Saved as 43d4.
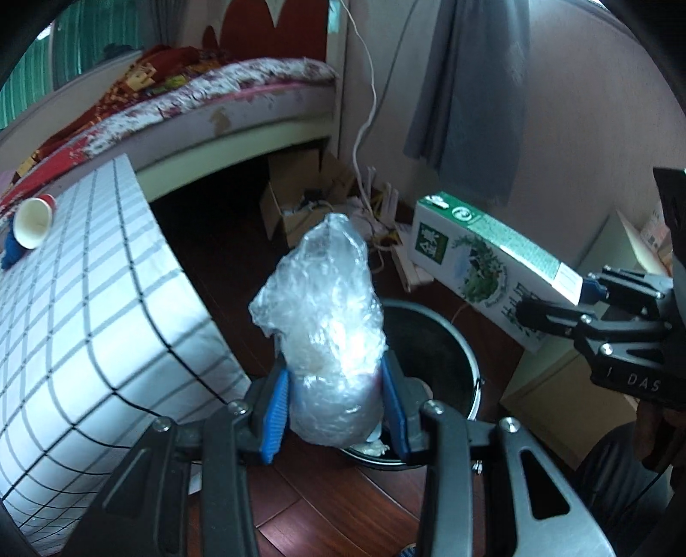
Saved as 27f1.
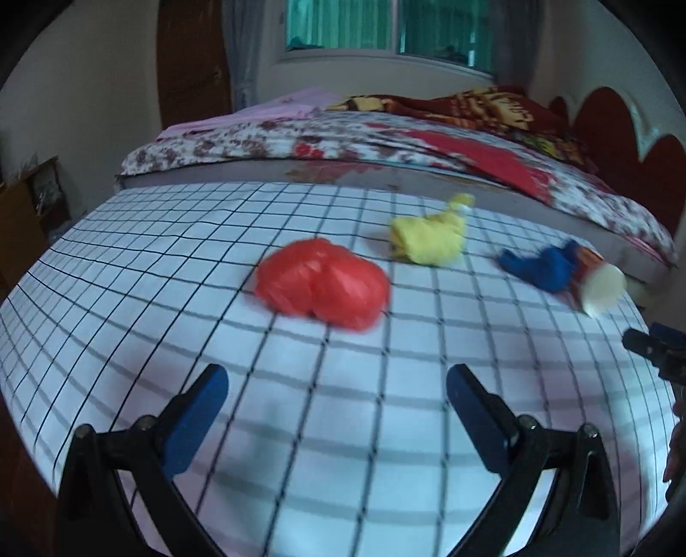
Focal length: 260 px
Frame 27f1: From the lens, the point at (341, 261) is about 18.7 centimeters away.
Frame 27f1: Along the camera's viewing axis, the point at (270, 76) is 139.4 centimeters out.
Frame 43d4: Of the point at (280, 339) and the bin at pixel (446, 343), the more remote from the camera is the bin at pixel (446, 343).
